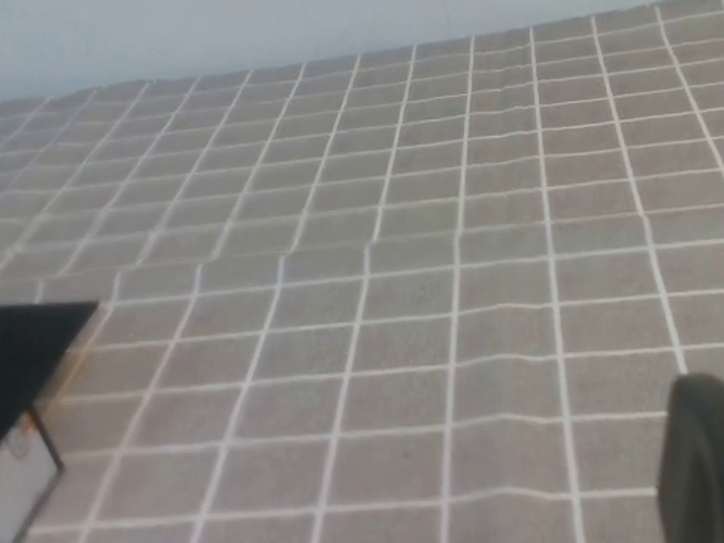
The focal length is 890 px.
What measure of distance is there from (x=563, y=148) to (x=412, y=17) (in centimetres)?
27.0

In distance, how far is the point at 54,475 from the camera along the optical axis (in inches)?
15.43

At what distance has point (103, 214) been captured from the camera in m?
0.624

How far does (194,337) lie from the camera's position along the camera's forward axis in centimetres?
46.9

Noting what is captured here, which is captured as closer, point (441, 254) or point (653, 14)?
point (441, 254)

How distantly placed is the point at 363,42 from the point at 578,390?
0.512 metres

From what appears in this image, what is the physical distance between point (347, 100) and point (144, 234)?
22.8 cm

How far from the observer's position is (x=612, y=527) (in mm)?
316

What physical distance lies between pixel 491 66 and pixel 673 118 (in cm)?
19.1

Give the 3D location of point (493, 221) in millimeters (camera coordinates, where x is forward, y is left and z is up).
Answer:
(520, -76, 29)

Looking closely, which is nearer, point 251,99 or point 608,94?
point 608,94

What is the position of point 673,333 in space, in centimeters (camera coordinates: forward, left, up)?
(40.3, -14.0, -2.8)

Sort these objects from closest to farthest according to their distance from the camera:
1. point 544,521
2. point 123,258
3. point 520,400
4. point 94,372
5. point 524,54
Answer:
point 544,521 < point 520,400 < point 94,372 < point 123,258 < point 524,54

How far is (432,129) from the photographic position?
0.653 metres

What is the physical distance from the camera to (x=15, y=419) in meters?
0.372

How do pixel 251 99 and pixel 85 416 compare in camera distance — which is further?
pixel 251 99

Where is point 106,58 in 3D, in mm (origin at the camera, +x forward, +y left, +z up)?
(846, 237, 198)

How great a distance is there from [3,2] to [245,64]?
22.3cm

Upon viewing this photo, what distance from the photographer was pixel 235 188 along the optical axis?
62.2 cm

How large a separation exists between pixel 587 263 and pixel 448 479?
0.166 metres

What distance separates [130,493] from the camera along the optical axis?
377mm

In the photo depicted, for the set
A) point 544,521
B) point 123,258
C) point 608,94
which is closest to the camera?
point 544,521

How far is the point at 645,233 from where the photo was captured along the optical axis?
47.9cm
